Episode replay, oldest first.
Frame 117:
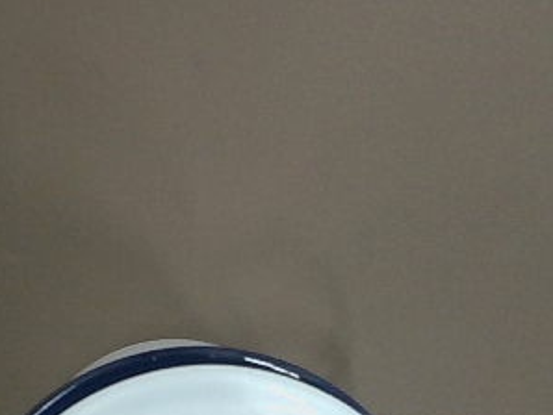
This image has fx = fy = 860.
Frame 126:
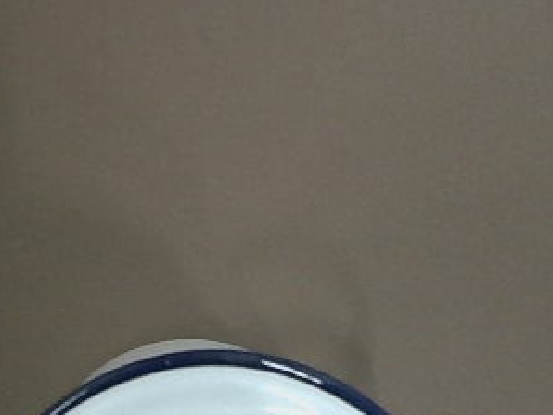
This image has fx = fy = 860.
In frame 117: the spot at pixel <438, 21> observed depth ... 12.2 inches.
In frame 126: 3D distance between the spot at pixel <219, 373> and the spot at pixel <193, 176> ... 4.6 inches.
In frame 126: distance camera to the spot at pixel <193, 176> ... 11.1 inches.
